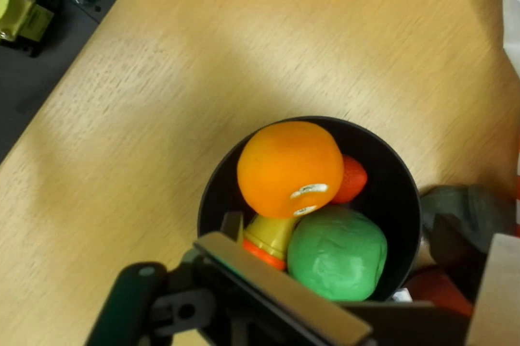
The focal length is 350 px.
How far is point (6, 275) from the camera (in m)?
0.34
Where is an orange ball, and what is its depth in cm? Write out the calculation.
Location: (289, 163)
Opposite edges: (237, 175), (343, 163)
Size in pixels = sqrt((343 - 237)**2 + (175 - 163)**2) = 107 px
True size ~ 7.2 cm
Distance from the camera = focal length * true size / size in pixels = 350 * 7.2 / 107 = 23.6 cm
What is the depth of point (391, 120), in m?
0.33
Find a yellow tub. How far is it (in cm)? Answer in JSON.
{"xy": [273, 233], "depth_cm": 28.9}
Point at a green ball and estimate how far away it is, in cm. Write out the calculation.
Location: (340, 254)
Opposite edges: (295, 228), (380, 278)
Size in pixels = sqrt((380 - 295)**2 + (278 - 228)**2) = 99 px
True size ~ 7.5 cm
Distance from the camera = focal length * true size / size in pixels = 350 * 7.5 / 99 = 26.5 cm
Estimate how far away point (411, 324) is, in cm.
8.8
